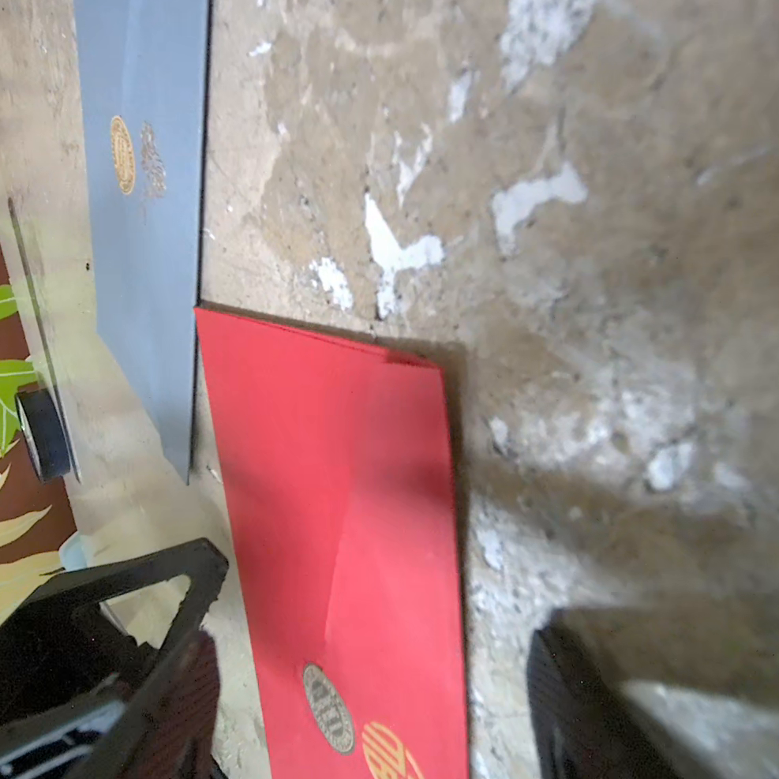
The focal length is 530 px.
**Question:** Give me the in-plane correction for aiming the gripper at the envelope.
**Answer:** I'd say 1.0 centimeters left and 2.2 centimeters up.

**Question:** Which horizontal and vertical shift centers the end effector on the printed gold emblem located at x=392, y=764?
**Answer:** 0.5 centimeters right and 6.2 centimeters down in the gripper's own frame.

**Question:** how far away is the printed gold emblem located at x=392, y=764 from the camera in this shot
**Answer:** Its depth is about 13.8 centimeters.

